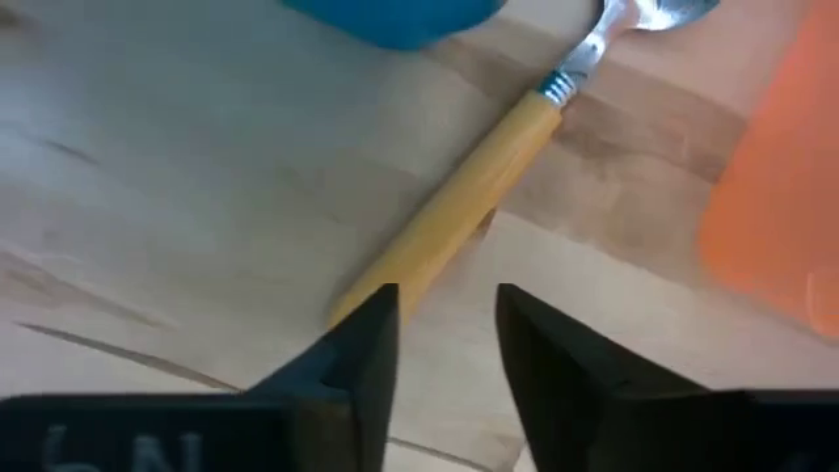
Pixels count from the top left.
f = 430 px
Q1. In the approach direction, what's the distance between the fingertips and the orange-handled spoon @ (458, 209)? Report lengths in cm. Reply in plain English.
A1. The along-axis distance from the fingertips to the orange-handled spoon @ (458, 209) works out to 3.0 cm.

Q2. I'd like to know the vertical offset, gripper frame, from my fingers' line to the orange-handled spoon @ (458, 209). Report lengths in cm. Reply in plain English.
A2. The vertical component of the orange-handled spoon @ (458, 209)'s offset from the gripper axis, in the wrist image, is 1.6 cm up.

